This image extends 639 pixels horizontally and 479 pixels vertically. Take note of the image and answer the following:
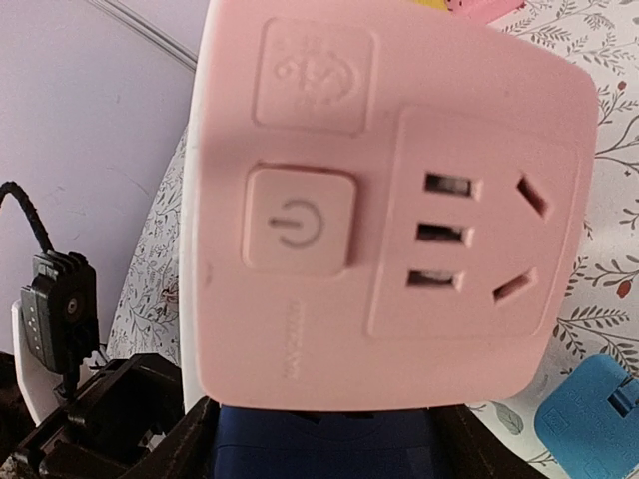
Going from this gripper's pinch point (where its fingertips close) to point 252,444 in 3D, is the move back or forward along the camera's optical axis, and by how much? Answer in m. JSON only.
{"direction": "back", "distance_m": 0.027}

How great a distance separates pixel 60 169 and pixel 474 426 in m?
0.798

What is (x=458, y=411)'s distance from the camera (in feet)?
0.246

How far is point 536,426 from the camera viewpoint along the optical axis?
0.432ft

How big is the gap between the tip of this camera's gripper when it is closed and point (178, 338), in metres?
0.373

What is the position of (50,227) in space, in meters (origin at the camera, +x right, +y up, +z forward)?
(-0.568, 0.023, 0.556)

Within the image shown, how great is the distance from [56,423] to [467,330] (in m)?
0.189

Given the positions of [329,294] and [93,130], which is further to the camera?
[93,130]

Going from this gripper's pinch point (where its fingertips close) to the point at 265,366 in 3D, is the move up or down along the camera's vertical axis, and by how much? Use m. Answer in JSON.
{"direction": "up", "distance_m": 0.032}

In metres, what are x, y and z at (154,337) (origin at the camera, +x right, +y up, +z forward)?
(-0.250, -0.149, 0.452)

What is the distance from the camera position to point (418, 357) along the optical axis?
2.05 inches

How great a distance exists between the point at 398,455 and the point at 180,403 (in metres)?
0.150

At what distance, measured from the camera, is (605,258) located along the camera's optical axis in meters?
0.150

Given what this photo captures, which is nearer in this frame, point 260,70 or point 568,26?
point 260,70

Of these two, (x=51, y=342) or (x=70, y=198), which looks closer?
(x=51, y=342)

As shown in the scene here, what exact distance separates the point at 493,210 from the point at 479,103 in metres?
0.016

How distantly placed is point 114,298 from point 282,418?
75.5 centimetres

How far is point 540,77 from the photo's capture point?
42 millimetres

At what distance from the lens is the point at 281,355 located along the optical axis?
51mm

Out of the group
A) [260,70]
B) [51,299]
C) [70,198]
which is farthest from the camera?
[70,198]

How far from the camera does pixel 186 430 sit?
71 millimetres

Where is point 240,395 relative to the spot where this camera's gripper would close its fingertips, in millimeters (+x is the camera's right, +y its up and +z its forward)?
(-15, 25, -40)

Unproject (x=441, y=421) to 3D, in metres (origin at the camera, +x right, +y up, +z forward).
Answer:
(0.031, -0.047, 0.075)

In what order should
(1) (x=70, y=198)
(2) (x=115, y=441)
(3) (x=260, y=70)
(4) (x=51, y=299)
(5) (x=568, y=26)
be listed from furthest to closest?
(1) (x=70, y=198), (5) (x=568, y=26), (2) (x=115, y=441), (4) (x=51, y=299), (3) (x=260, y=70)

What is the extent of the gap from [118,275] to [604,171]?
2.718ft

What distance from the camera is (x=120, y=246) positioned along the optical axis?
0.678m

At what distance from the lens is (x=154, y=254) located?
0.561 meters
